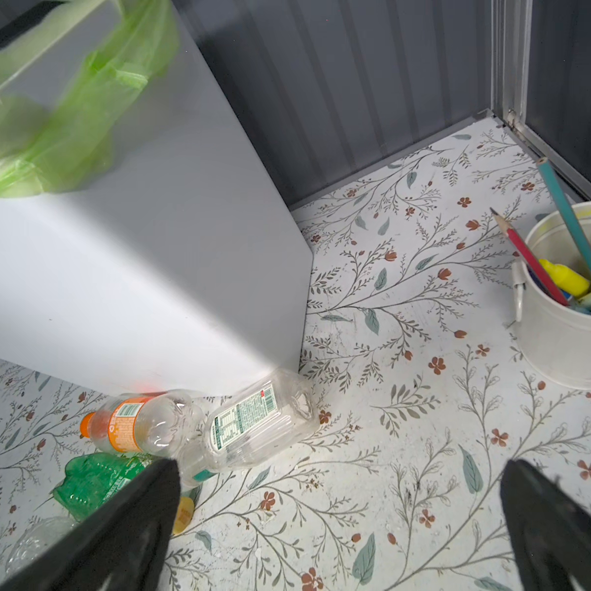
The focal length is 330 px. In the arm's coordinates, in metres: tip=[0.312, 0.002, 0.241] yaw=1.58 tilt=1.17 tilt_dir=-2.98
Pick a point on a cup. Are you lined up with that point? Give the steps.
Cup: pixel (586, 342)
Going straight down, the gripper lands at: (438, 534)
Gap right in the image ≈ 0.126 m
Gap up in the image ≈ 0.089 m
Image right, in the arm's axes = (cos(yaw), sin(yaw)) = (cos(1.58), sin(1.58)) = (-0.009, 1.000)
Image up, in the arm's axes = (-sin(yaw), cos(yaw)) = (-1.000, -0.009)
Move = gap right · image right + gap up · image up = 0.126 · (-0.009, 1.000) + 0.089 · (-1.000, -0.009) = (-0.090, 0.125) m
New position = tip + move = (0.312, 0.002) + (-0.090, 0.125) = (0.222, 0.127) m
Distance to move = √((-0.090)² + 0.125²) = 0.154 m
Lined up (within 0.02 m)? 0.154 ≥ 0.02, so no
